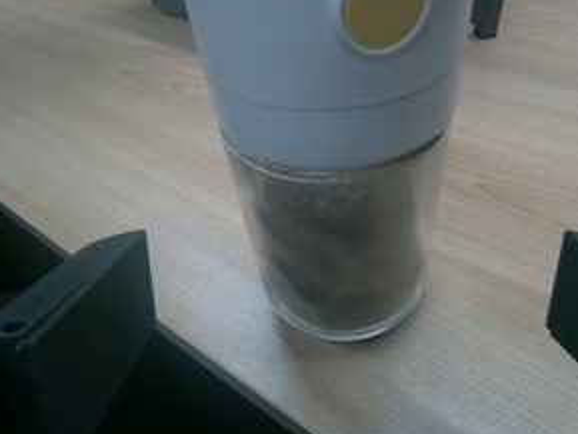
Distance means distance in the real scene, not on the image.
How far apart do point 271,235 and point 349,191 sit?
2.7 centimetres

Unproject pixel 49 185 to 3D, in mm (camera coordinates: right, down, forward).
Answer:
(-113, -15, 211)

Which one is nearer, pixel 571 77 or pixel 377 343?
pixel 377 343

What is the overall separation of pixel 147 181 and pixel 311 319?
11.6 cm

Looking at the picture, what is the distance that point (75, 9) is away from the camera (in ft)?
1.339

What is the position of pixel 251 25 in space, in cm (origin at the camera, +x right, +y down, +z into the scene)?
(-0.6, -2.9, 6.7)

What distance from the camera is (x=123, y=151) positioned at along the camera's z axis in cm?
22.4

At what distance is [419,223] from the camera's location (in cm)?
10.5

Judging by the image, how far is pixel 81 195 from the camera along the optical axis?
0.663 ft

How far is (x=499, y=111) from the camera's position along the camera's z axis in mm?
210

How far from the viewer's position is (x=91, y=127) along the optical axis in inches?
9.64

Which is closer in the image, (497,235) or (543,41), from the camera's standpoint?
(497,235)

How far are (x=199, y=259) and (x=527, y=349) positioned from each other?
0.113m

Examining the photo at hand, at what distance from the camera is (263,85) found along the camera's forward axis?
0.241 feet

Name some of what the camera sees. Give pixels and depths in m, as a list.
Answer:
- white-capped jar (329, 149): 0.079 m

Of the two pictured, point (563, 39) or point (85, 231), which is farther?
point (563, 39)

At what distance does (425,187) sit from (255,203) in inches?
1.53

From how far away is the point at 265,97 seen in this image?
75 mm
